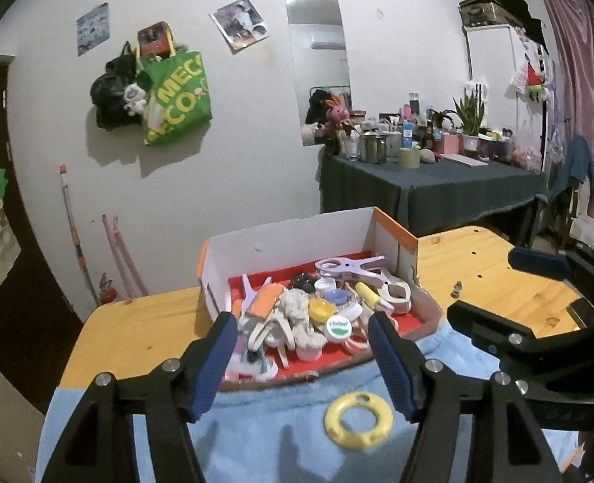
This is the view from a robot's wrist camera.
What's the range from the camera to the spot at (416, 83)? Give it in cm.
119.8 cm
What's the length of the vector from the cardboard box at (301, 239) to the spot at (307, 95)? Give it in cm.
102.6 cm
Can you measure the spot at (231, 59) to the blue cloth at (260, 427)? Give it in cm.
130.9 cm
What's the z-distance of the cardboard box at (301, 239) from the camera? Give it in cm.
41.1 cm
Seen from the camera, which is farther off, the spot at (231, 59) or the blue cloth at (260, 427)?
The spot at (231, 59)
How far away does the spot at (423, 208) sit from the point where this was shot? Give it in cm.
74.1 cm
